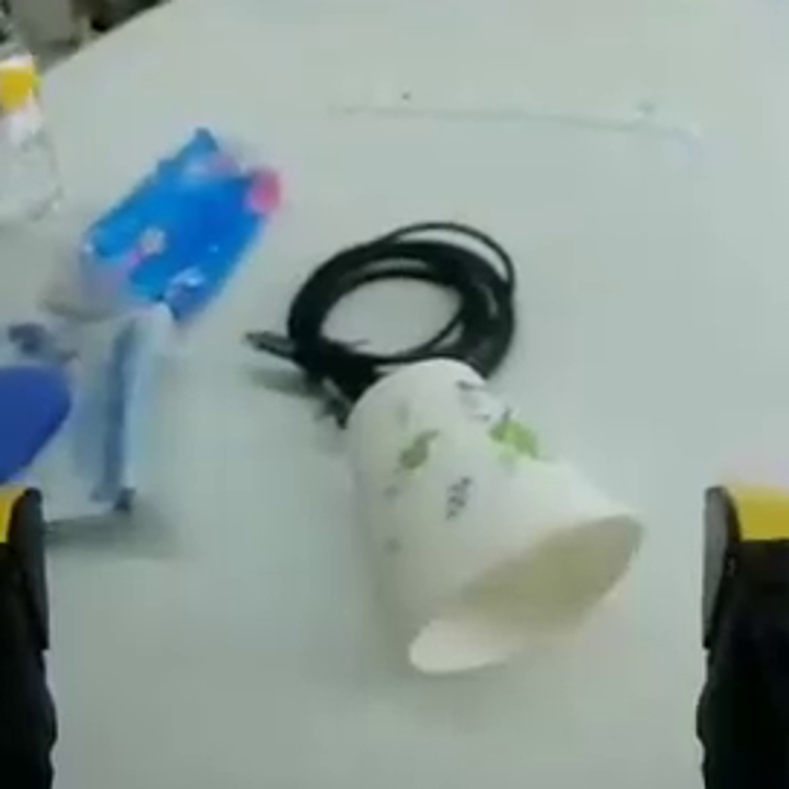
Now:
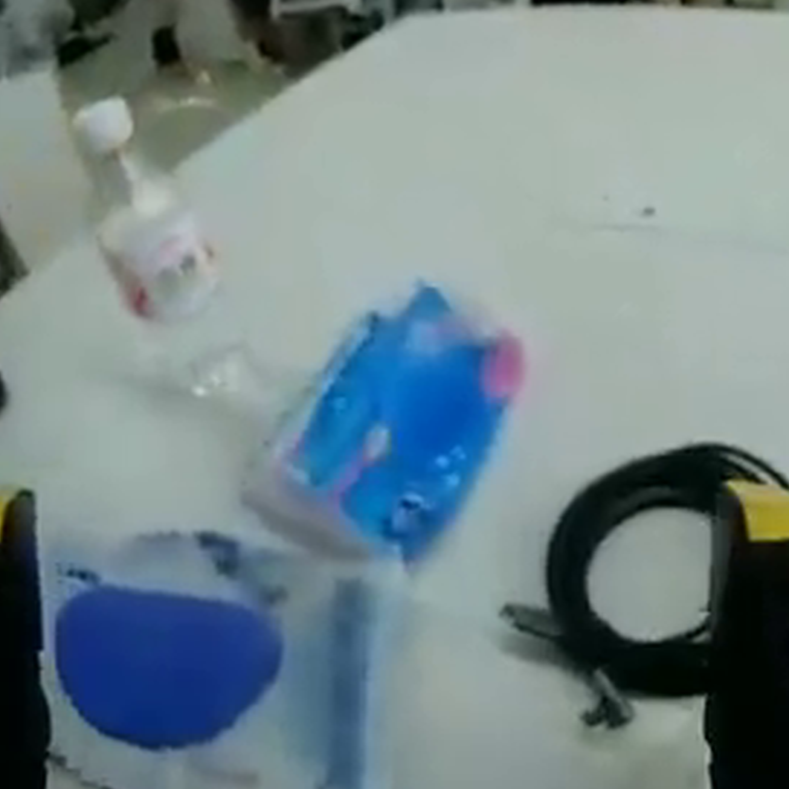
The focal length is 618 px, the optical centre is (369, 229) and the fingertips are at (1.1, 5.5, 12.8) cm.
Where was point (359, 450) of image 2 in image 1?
[138, 242]
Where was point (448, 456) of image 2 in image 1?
[213, 250]
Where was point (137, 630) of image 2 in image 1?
out of view
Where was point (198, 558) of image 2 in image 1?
[8, 345]
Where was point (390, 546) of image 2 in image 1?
[161, 307]
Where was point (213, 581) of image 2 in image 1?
[18, 357]
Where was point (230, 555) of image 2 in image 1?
[35, 338]
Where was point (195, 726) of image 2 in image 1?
out of view
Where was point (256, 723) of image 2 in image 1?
[47, 456]
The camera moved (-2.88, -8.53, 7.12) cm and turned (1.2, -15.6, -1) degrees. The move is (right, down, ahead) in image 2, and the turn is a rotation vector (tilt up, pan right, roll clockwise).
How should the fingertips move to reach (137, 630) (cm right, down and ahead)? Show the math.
Match in image 1: out of view, so can't triangulate
Depth ≈ 20.7 cm
Right of the camera ≈ -9.8 cm
Down from the camera ≈ 17.0 cm
Offset = (right, down, depth) - fingertips = (-9.8, 17.0, 20.7) - (1.1, 5.5, 12.8) = (-10.9, 11.5, 7.9) cm
Would the fingertips close on that exact spot? no
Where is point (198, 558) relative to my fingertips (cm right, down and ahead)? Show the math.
Match in image 1: (8, 345)
Lens distortion: too large to triangulate
Depth ≈ 24.2 cm
Right of the camera ≈ -7.7 cm
Down from the camera ≈ 14.8 cm
Offset = (right, down, depth) - fingertips = (-7.7, 14.8, 24.2) - (1.1, 5.5, 12.8) = (-8.8, 9.3, 11.4) cm
Would the fingertips close on that exact spot? no
